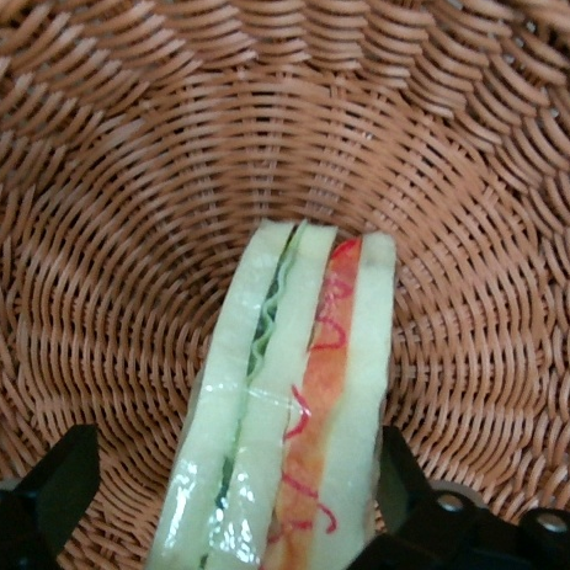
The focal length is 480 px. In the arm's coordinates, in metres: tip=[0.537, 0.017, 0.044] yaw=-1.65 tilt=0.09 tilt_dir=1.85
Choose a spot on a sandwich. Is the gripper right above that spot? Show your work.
Sandwich: at (297, 410)
Spot straight below the gripper: (240, 433)
Error right in the image ≈ 0.021 m
Error up in the image ≈ 0.026 m
Image right, in the arm's axes = (cos(yaw), sin(yaw)) = (cos(-1.65), sin(-1.65)) = (-0.079, -0.997)
Image up, in the arm's axes = (-sin(yaw), cos(yaw)) = (0.997, -0.079)
Move = error right × image right + error up × image up = 0.021 × (-0.079, -0.997) + 0.026 × (0.997, -0.079) = (0.024, -0.023) m
Target = tip + move = (0.537, 0.017) + (0.024, -0.023) = (0.561, -0.006) m
Length of the move = √(0.024² + (-0.023)²) = 0.033 m
Lined up (within 0.02 m)? 0.033 ≥ 0.02, so no
